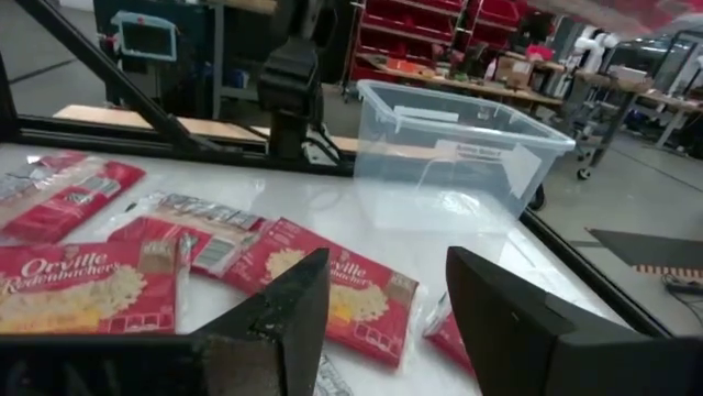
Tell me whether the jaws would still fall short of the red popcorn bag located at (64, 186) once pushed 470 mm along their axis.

nope

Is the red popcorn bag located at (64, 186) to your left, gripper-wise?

yep

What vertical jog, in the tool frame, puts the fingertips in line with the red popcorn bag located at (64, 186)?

down: 57 mm

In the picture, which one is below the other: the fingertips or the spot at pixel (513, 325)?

the spot at pixel (513, 325)

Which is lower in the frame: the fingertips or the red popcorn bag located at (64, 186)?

the fingertips

